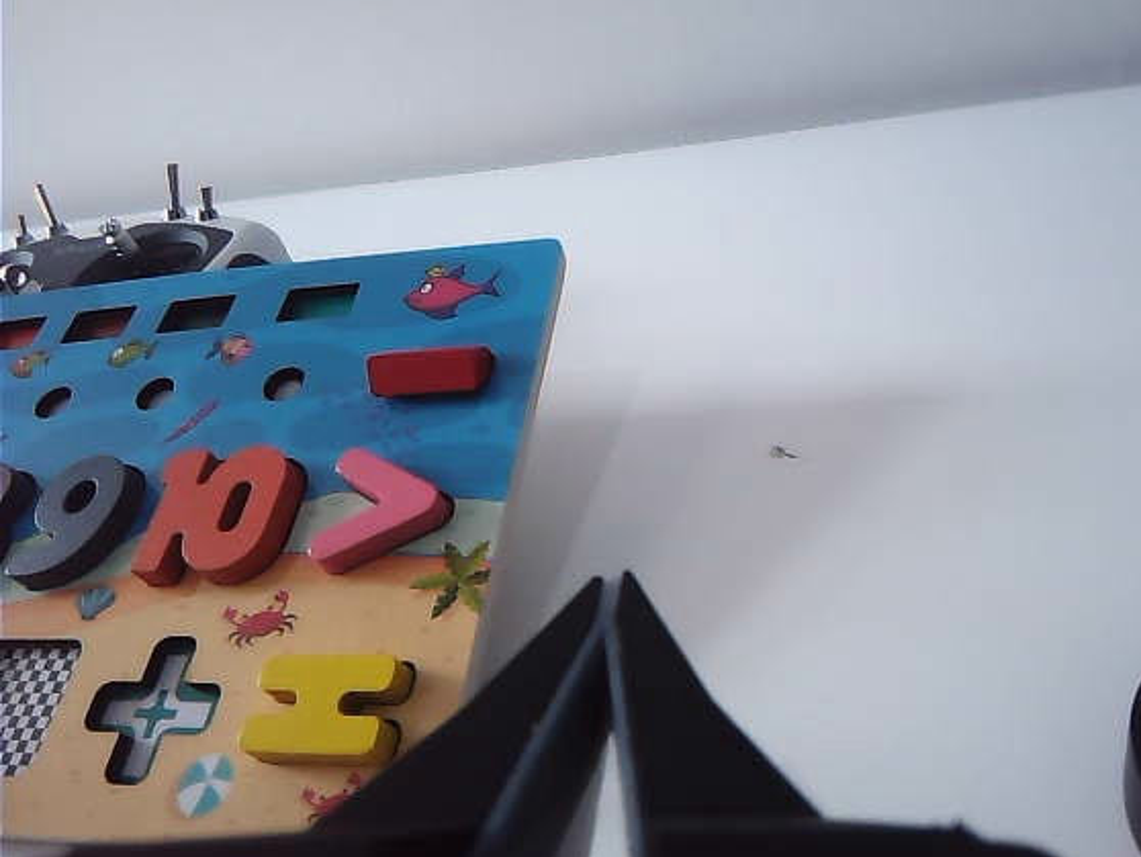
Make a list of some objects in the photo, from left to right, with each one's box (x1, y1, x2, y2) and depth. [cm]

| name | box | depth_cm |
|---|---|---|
| wooden puzzle board | [0, 241, 562, 839] | 22.5 |
| orange puzzle piece | [131, 444, 307, 587] | 24.7 |
| yellow puzzle piece | [239, 655, 415, 765] | 20.8 |
| pink puzzle piece | [309, 448, 454, 575] | 23.3 |
| red rectangular block | [366, 346, 495, 397] | 25.8 |

